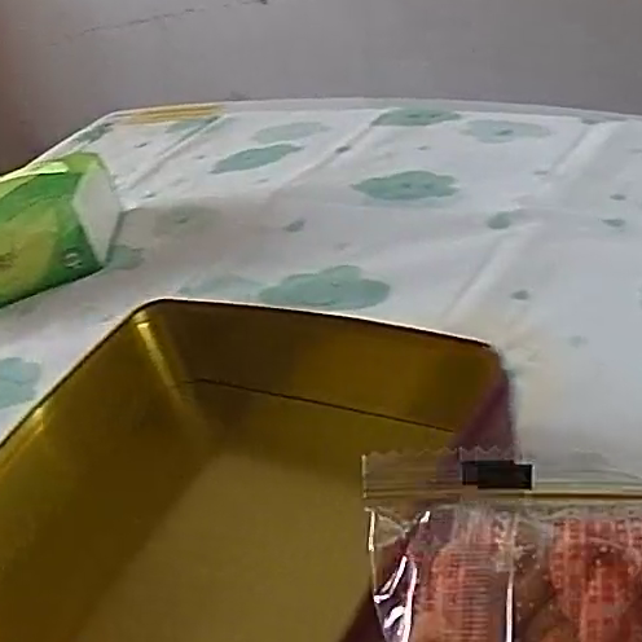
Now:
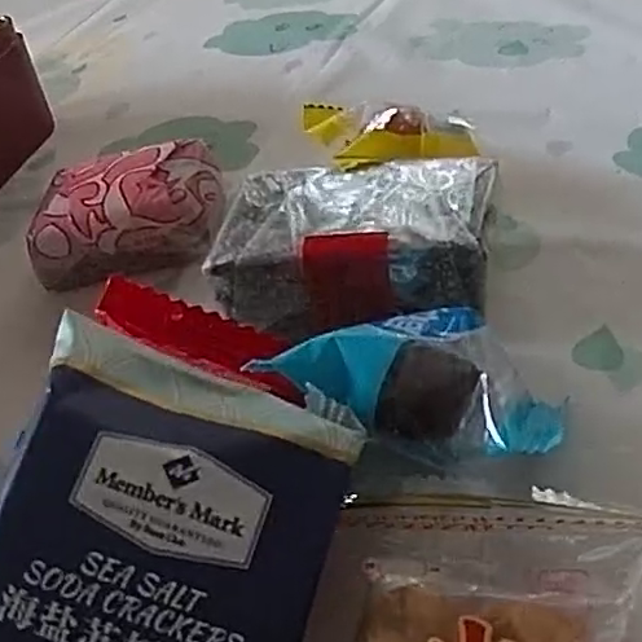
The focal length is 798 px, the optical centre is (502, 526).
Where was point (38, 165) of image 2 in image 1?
hidden
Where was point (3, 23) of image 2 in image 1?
[495, 362]
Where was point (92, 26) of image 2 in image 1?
[487, 296]
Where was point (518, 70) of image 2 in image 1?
out of view
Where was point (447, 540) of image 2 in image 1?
out of view
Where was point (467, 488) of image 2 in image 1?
out of view
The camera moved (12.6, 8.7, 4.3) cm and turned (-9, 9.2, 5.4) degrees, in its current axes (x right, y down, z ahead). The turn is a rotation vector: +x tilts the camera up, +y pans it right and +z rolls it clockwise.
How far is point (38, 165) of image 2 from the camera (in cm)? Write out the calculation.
Match in image 1: hidden, so can't triangulate
Estimated depth ~ 22.9 cm
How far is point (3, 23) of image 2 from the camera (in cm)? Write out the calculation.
Match in image 1: (495, 362)
Lens distortion: too large to triangulate
Estimated depth ~ 19.7 cm
